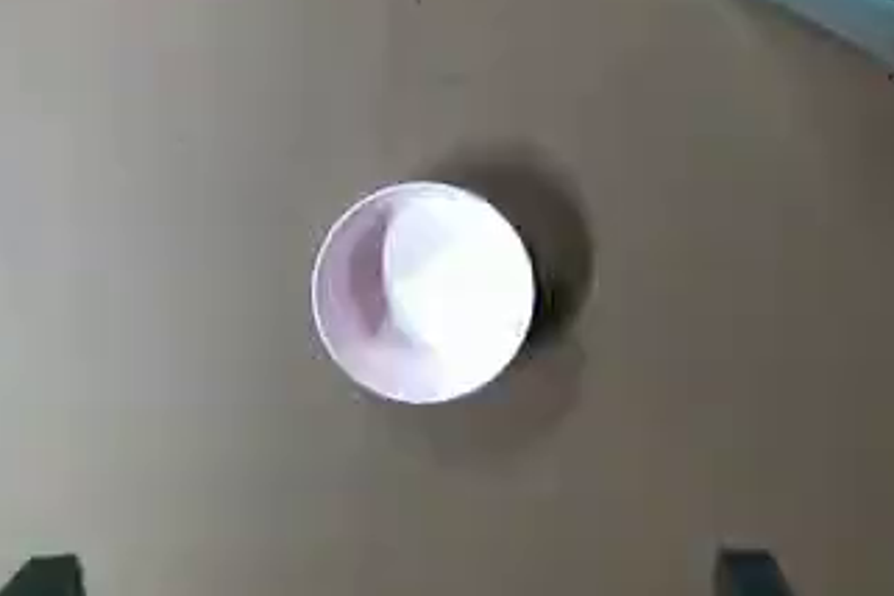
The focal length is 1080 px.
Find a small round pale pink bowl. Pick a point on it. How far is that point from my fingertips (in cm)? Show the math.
Where the fingertips would meet: at (409, 563), depth ≈ 15.6 cm
Small round pale pink bowl: at (438, 360), depth ≈ 61.2 cm
Forward = object depth − fingertip depth = 61.2 − 15.6 = 45.6 cm
Right of the fingertips ≈ -0.9 cm
Down from the fingertips ≈ 4.4 cm
Total distance = √(forward² + right² + down²) = √(45.6² + (-0.9)² + 4.4²) = 45.8 cm
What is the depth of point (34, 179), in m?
0.615
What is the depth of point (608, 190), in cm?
61.4
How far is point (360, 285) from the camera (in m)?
0.617
